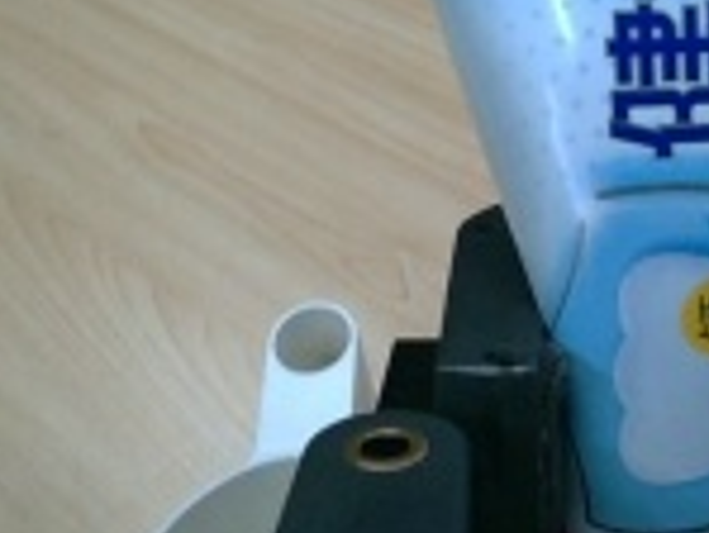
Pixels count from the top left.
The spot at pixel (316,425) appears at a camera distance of 25.4 cm.
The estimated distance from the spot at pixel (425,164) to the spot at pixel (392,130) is 2.4 cm.
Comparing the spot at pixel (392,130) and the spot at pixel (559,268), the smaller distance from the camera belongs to the spot at pixel (559,268).
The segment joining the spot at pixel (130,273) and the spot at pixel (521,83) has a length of 35.6 cm.
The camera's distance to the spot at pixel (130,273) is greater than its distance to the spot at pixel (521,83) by 34.2 cm.
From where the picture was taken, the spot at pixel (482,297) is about 8.6 cm away.
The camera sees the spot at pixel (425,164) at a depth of 42.0 cm.
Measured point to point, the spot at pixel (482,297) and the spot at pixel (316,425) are 17.2 cm apart.
